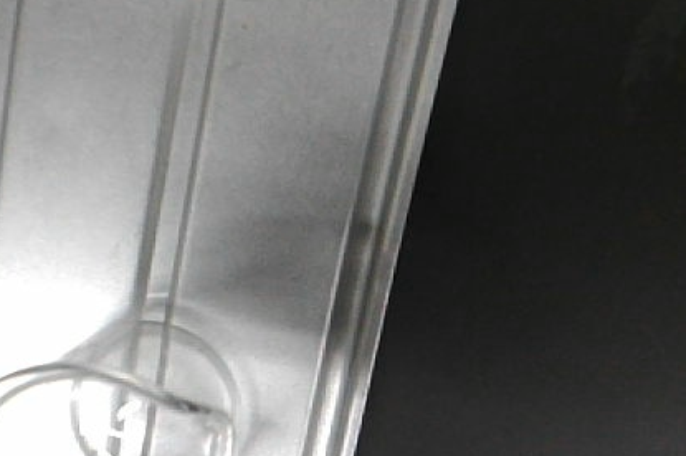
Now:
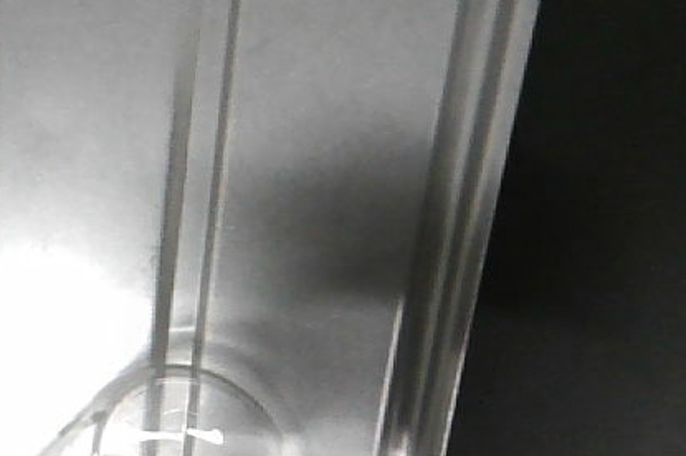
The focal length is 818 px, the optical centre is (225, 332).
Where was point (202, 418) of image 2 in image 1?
[169, 372]
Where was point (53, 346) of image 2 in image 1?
[47, 305]
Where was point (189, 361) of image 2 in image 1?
[162, 319]
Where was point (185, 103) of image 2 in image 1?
[171, 108]
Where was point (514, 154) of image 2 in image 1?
[429, 162]
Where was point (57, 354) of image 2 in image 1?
[49, 312]
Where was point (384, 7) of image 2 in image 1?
[332, 43]
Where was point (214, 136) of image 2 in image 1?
[193, 136]
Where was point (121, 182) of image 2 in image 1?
[114, 170]
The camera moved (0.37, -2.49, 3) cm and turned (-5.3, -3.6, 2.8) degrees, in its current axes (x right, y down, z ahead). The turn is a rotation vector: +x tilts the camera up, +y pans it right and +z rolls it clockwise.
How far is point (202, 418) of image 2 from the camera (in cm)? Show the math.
In image 1: (169, 372)
Lens distortion: small
Without the rotation = (169, 372) rotated by (5.3, 3.6, -2.8) degrees = (221, 298)
Disparity in y = 298 - 418 = -120 px
Pixels from centre = 298 - 332 = -34 px
Depth = (focal length · move down - pixels from centre · move ahead) / disparity = (818 · (-2.49) - (-34) · 3) / (-120) = (-2036.82 - (-102)) / (-120) = -1934.82 / (-120) = 16.1 cm
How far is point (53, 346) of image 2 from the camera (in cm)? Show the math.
In image 1: (47, 305)
Lens distortion: small
Without the rotation = (47, 305) rotated by (5.3, 3.6, -2.8) degrees = (96, 237)
Disparity in y = 237 - 346 = -109 px
Pixels from centre = 237 - 332 = -95 px
Depth = (focal length · move down - pixels from centre · move ahead) / disparity = (818 · (-2.49) - (-95) · 3) / (-109) = (-2036.82 - (-285)) / (-109) = -1751.82 / (-109) = 16.1 cm
